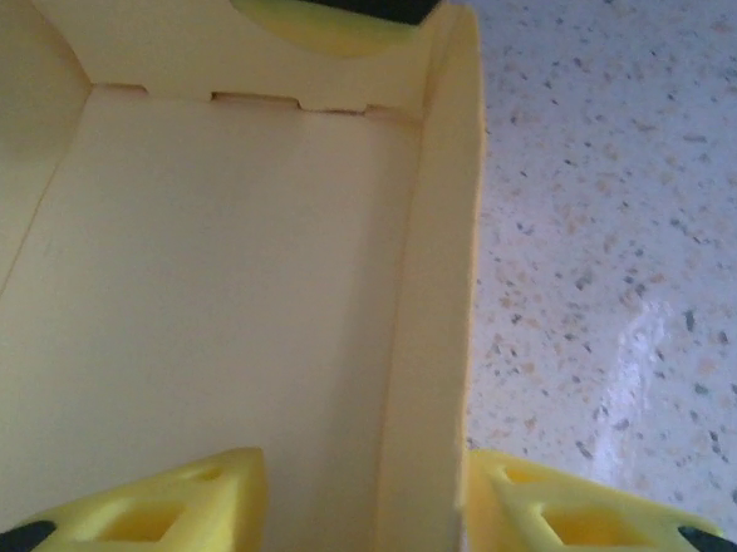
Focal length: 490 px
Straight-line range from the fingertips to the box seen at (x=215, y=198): 0.084 metres.
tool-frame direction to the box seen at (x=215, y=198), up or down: Up.
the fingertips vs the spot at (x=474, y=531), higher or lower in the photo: Higher.
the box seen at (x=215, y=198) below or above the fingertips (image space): Above.
